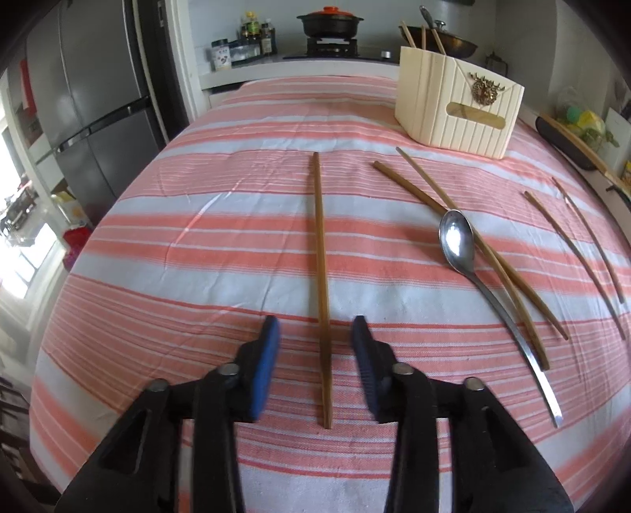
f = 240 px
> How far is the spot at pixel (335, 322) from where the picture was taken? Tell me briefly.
Roughly 0.128m from the viewpoint.
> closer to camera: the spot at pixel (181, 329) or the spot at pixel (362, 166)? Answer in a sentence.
The spot at pixel (181, 329) is the nearer one.
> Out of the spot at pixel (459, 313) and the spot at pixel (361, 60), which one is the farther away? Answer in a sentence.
The spot at pixel (361, 60) is more distant.
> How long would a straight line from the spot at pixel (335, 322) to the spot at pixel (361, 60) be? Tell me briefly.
Roughly 0.750m in a straight line.
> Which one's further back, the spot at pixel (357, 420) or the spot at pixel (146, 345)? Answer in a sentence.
That's the spot at pixel (146, 345).
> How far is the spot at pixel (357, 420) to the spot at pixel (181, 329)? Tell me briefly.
Around 0.109m.
